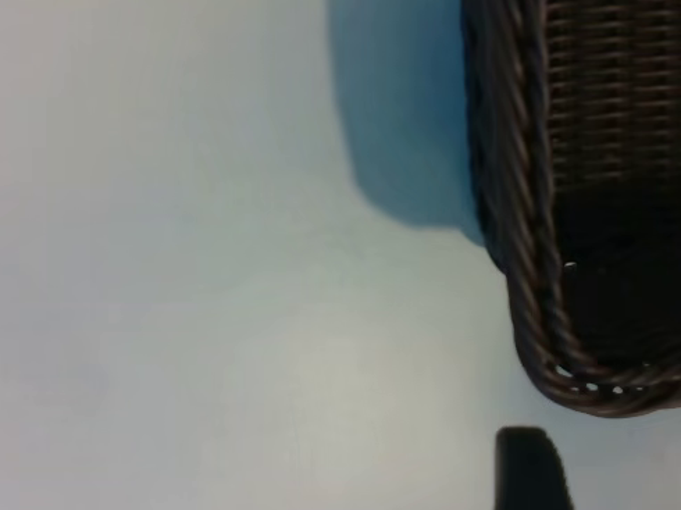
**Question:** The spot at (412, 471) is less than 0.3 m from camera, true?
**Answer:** yes

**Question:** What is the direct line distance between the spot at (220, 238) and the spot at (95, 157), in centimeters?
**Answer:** approx. 3.7 cm

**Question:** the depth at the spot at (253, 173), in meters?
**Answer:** approx. 0.194 m

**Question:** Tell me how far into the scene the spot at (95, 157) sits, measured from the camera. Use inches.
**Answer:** approx. 7.2 in

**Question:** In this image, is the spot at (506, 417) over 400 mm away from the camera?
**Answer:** no

